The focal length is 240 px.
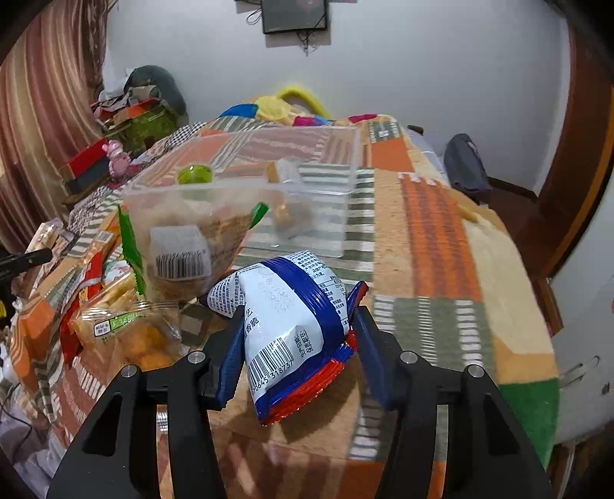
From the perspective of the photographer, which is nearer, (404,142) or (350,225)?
(350,225)

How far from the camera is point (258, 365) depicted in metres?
0.090

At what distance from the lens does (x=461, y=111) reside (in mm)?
1105

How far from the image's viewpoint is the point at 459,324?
0.144 metres

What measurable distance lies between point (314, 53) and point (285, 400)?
1656 mm

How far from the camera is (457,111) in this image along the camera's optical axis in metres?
1.113

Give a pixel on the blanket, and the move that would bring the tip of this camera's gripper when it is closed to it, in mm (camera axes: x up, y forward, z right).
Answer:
[441, 230], offset (61, 82, 144)

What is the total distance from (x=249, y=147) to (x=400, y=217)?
222 millimetres

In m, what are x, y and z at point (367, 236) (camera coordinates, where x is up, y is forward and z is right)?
(0.018, 0.223, 0.065)

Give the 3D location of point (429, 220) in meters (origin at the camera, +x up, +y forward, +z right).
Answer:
(0.037, 0.224, 0.138)

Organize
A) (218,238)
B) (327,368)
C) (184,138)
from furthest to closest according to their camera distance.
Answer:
(184,138) → (218,238) → (327,368)

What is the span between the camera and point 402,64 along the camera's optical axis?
1008 mm

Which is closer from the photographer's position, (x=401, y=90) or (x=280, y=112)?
(x=280, y=112)

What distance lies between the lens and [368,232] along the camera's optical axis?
227mm

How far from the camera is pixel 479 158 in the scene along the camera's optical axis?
1.140 metres

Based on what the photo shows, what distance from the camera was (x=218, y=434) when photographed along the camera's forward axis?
4.10 inches

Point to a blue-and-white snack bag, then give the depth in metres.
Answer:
(288, 323), 0.098 metres

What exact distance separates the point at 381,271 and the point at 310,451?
0.484 ft

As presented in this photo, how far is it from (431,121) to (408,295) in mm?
1628

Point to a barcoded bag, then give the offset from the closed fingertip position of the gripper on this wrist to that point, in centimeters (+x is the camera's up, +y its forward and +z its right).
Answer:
(180, 253), offset (3.7, -1.5, -6.4)
